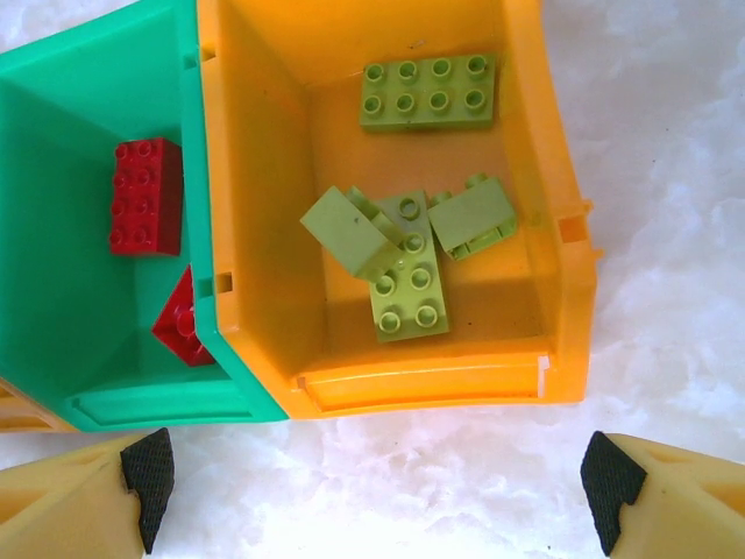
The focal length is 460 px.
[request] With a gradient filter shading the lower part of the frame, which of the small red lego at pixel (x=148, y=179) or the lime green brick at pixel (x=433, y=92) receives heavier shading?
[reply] the small red lego
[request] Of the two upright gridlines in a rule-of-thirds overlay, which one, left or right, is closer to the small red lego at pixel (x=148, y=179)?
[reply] left
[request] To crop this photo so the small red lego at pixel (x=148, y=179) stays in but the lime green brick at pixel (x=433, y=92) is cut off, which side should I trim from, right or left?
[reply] right
